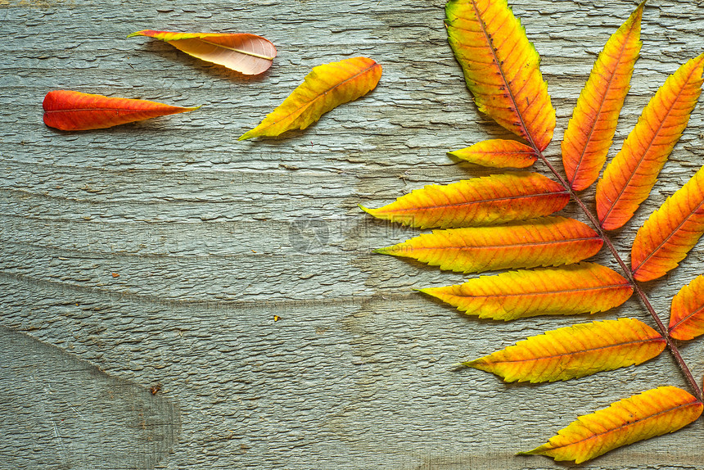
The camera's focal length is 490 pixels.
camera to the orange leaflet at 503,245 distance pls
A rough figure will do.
It's 18 centimeters away.

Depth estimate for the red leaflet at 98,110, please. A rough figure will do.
Its depth is about 18 centimeters.

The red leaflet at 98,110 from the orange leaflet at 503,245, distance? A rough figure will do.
approx 16 centimeters

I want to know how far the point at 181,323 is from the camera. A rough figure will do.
The depth is 19 centimeters.

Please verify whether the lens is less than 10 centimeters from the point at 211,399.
No

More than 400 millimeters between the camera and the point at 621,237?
No

